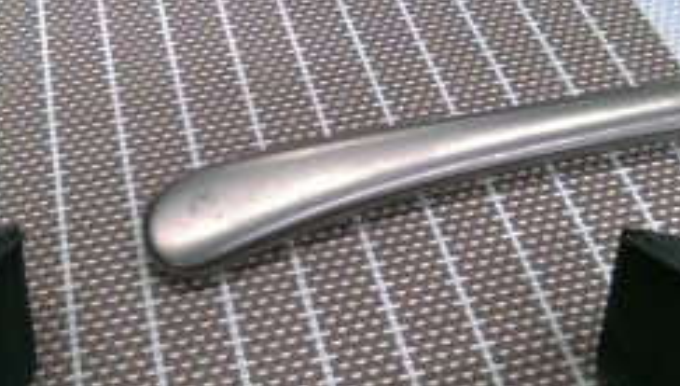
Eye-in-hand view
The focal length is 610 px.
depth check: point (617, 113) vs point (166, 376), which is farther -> point (617, 113)
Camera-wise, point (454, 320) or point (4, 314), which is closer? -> point (4, 314)
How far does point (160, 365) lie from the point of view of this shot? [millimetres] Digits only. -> 92
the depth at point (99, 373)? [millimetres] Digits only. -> 91
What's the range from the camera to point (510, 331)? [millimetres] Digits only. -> 102
